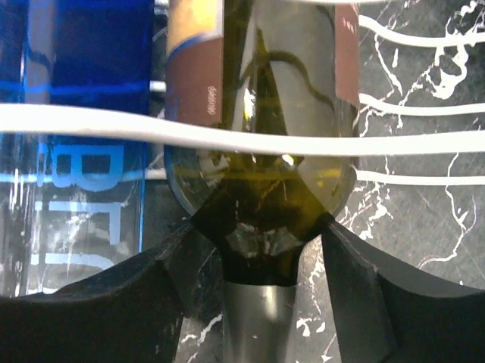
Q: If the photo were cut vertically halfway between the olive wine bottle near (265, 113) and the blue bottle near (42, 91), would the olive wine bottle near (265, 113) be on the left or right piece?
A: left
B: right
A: B: right
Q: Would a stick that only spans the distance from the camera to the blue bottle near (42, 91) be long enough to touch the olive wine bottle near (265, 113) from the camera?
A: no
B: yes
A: B: yes
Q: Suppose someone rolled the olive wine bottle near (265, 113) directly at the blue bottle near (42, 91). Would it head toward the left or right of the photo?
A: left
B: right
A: A: left
